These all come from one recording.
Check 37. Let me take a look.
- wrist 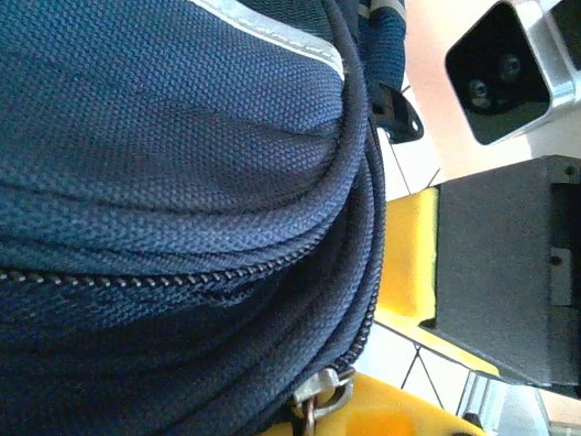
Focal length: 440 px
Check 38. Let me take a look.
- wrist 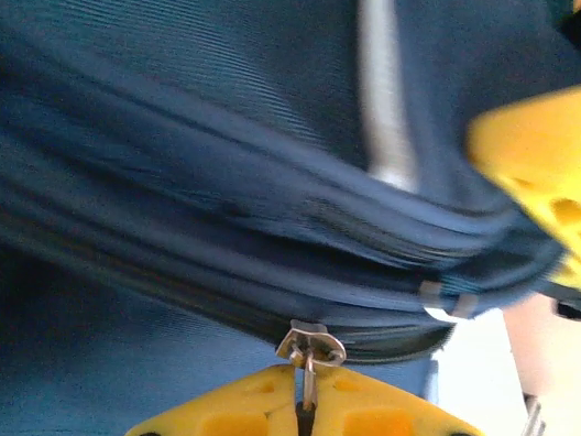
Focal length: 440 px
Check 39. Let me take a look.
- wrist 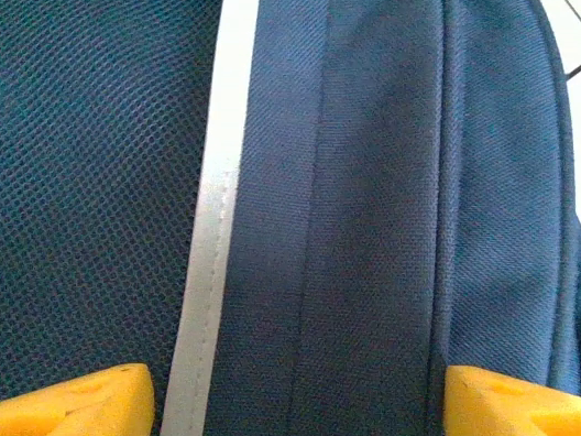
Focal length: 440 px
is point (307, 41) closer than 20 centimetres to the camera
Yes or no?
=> Yes.
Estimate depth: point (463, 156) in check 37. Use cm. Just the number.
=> 53.2
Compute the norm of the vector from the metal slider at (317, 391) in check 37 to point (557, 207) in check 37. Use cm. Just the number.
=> 8.8
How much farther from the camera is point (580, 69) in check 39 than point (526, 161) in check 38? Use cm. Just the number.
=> 13.7
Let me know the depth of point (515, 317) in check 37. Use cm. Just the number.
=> 10.8
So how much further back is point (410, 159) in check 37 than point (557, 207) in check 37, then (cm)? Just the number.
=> 32.8
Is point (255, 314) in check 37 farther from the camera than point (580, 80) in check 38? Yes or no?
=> No.
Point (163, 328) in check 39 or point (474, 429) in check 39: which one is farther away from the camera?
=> point (163, 328) in check 39
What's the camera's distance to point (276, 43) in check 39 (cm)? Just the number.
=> 11.3
